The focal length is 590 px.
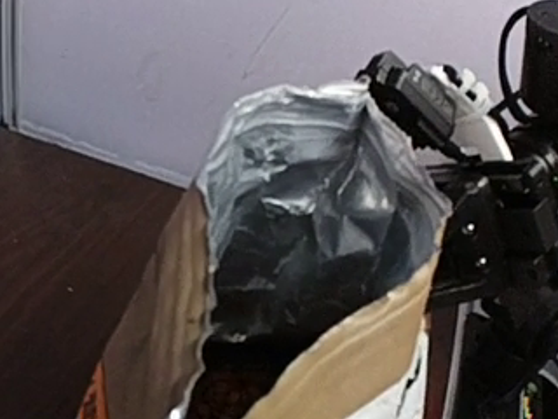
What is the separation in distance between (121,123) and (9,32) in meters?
0.231

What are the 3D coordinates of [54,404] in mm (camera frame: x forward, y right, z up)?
(440, -184, -159)

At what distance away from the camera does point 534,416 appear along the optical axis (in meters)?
0.540

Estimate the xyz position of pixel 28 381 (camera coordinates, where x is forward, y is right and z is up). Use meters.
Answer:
(0.452, -0.212, -0.145)

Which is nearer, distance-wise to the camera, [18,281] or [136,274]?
[18,281]

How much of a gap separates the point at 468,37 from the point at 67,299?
1.714ft

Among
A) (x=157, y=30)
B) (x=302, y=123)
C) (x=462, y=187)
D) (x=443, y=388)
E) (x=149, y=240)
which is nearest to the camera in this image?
(x=302, y=123)

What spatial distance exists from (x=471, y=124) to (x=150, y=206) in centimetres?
49.3

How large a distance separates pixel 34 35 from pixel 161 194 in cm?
33.1

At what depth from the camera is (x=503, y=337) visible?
50.9cm

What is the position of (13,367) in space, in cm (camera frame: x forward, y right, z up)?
(46.1, -23.1, -13.5)

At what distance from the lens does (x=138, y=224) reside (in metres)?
0.681

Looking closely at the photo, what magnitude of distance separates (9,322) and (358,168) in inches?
15.97

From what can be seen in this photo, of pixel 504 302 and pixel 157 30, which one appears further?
pixel 157 30

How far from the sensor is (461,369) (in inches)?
22.47

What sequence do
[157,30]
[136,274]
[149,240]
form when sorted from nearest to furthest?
[136,274], [149,240], [157,30]

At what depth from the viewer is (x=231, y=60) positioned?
74.0 centimetres

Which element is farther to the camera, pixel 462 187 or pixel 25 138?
pixel 25 138

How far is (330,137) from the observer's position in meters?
0.239

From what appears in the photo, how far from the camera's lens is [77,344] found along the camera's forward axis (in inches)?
19.75

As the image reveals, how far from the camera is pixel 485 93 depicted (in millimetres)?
303

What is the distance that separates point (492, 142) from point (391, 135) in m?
0.104

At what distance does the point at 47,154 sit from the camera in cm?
77.7
